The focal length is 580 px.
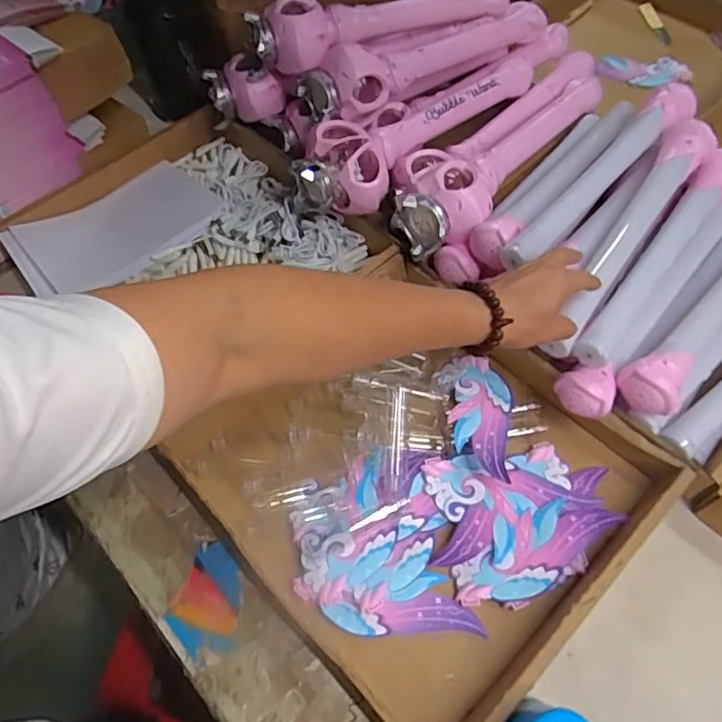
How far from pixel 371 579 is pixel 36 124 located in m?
0.628

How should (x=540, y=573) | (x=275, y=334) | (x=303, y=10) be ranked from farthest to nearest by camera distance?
(x=303, y=10)
(x=540, y=573)
(x=275, y=334)

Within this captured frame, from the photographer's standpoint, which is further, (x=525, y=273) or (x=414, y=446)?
(x=414, y=446)

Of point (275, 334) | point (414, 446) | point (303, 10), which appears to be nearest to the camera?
point (275, 334)

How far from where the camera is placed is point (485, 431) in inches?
23.14

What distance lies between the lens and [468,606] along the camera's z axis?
0.527 meters

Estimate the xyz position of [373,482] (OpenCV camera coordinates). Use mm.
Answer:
(13, 122, 589)

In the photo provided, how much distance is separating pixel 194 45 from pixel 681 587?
2.916 feet

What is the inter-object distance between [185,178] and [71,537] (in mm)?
861

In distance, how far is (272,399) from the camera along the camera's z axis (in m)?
0.633

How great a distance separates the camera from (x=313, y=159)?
68.1 centimetres

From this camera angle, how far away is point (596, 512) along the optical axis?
56.5 centimetres

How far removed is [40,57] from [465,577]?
716 mm

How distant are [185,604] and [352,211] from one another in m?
0.464

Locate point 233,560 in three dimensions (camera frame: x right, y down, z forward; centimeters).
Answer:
(-12.3, 19.3, 56.5)

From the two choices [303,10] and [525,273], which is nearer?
[525,273]

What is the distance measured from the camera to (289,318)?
1.090 ft

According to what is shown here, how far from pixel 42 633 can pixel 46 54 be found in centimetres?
109.7

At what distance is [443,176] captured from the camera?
2.089 feet

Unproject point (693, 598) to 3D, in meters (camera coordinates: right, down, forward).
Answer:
(0.312, 0.223, 0.557)

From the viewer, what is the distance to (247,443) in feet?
1.968

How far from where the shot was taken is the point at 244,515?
56.2cm

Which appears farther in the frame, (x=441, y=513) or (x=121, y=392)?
(x=441, y=513)
